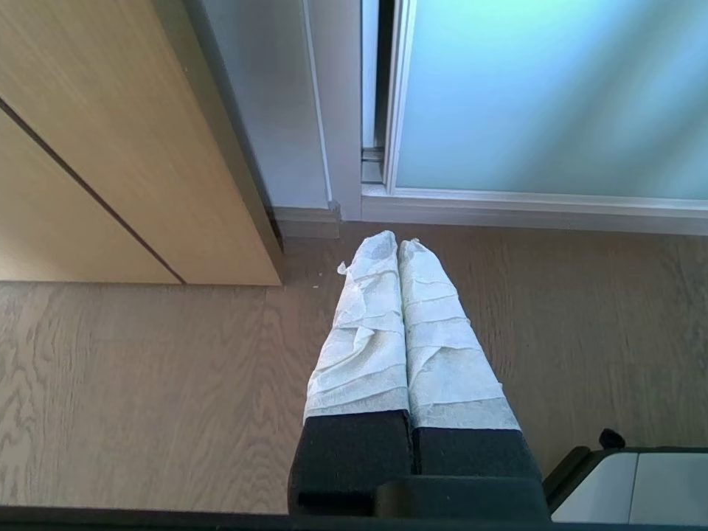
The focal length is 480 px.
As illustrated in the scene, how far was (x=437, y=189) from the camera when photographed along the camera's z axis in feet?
2.475

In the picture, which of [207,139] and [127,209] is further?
[127,209]

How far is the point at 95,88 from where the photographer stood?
352mm

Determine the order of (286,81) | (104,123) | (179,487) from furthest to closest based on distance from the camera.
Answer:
(179,487) > (286,81) > (104,123)

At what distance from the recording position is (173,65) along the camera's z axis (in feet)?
1.080

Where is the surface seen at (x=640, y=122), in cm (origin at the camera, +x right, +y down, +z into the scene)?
(34.8, -17.3, 58.7)

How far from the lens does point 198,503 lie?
2.152ft

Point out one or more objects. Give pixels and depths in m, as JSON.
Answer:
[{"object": "light wooden door", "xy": [49, 136], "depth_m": 0.405}, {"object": "grey-white frame post", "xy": [342, 106], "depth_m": 0.547}]

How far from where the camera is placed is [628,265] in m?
0.783

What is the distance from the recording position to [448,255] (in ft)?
2.596

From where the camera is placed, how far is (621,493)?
1.413 ft

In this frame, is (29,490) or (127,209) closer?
(127,209)

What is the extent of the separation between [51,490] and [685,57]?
0.951m

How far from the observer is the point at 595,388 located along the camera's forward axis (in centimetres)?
71.1

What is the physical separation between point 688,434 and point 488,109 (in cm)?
54.6

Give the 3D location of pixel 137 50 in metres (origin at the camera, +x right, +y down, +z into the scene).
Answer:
(-0.144, -0.143, 0.318)

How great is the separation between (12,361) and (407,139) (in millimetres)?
677

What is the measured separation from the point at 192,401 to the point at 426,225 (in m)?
0.462
